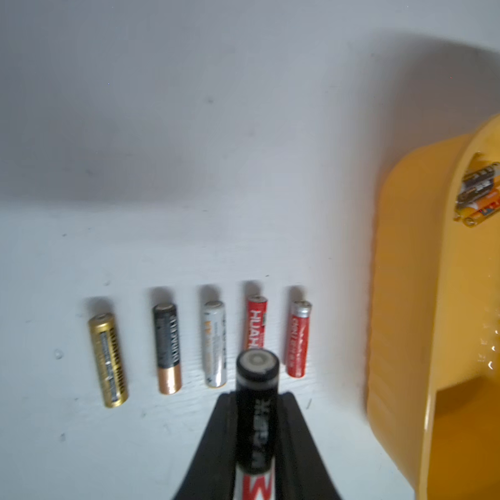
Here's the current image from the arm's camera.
In the pointing direction, the distance still to close between the jaws and the red battery at x=301, y=308 is 8.2 cm.
With respect to the fingers, the yellow plastic box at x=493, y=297 is located on the right.
In the photo, the red battery at x=301, y=308 is found to the right of the gripper.
The lateral correction needed for the gold battery at x=101, y=323 is to the left.
